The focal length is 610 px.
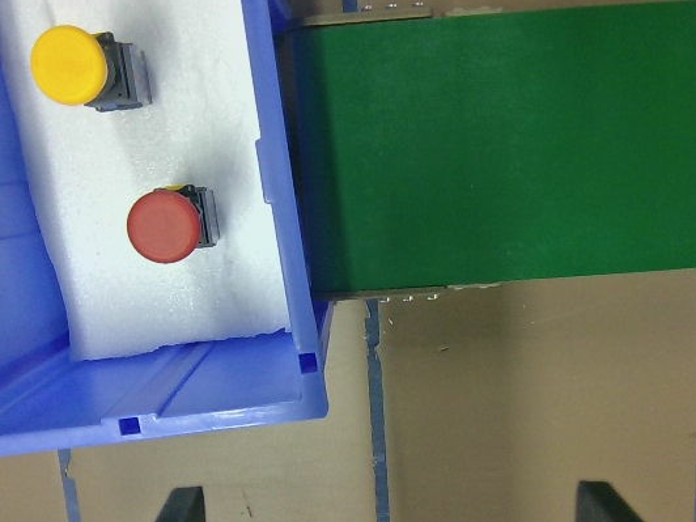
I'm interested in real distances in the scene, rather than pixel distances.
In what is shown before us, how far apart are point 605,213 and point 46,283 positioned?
1.144 ft

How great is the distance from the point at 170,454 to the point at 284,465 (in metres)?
0.086

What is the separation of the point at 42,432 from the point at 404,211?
22.5 centimetres

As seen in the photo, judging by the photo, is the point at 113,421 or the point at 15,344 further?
the point at 15,344

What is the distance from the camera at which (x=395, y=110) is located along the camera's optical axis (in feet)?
1.117

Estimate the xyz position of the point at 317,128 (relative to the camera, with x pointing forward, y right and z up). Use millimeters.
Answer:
(342, -17, 74)

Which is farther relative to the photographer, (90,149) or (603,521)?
(90,149)

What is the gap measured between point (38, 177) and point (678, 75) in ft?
1.259

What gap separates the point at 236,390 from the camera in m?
0.321

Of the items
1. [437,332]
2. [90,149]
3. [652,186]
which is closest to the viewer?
[652,186]

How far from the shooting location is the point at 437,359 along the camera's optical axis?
0.436 meters

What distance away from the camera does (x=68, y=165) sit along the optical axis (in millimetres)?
384

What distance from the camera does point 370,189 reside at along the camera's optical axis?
0.347 meters

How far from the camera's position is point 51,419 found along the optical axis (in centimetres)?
31.7

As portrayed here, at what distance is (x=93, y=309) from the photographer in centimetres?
39.7

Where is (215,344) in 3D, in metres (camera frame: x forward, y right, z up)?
(0.399, -0.088, -0.056)

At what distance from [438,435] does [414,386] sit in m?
0.042

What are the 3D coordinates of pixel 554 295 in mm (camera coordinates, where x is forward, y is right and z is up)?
(428, 145, -24)

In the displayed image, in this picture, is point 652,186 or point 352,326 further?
point 352,326

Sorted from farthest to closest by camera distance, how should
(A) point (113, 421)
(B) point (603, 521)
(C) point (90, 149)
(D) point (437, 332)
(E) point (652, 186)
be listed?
(D) point (437, 332) > (C) point (90, 149) > (E) point (652, 186) > (A) point (113, 421) > (B) point (603, 521)

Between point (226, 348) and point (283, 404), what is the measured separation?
10.7 cm

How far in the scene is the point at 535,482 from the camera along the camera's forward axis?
0.450 m

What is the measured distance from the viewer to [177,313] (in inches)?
15.65
